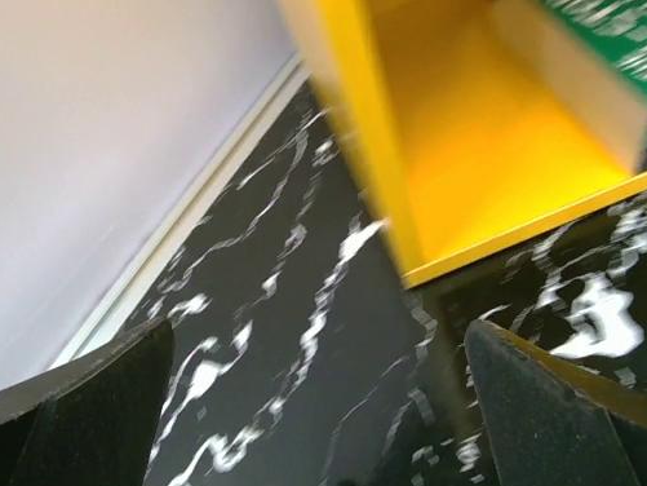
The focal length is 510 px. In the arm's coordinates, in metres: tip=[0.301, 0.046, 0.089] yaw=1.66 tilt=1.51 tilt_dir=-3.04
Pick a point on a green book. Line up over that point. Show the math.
Green book: pixel (632, 40)
Spot straight below the gripper: (383, 431)
Offset right in the image: about 0.133 m
Offset up in the image: about 0.138 m
Image right, in the arm's axes = (cos(yaw), sin(yaw)) = (cos(1.66), sin(1.66)) = (-0.089, 0.996)
Image up, in the arm's axes = (-sin(yaw), cos(yaw)) = (-0.996, -0.089)
Move = offset right * image right + offset up * image up = 0.133 * (-0.089, 0.996) + 0.138 * (-0.996, -0.089) = (-0.149, 0.120) m
Goal = tip + move = (0.301, 0.046) + (-0.149, 0.120) = (0.152, 0.166) m
Length of the move = sqrt((-0.149)^2 + 0.120^2) = 0.191 m
Already lined up (within 0.02 m)? 0.191 >= 0.02, so no
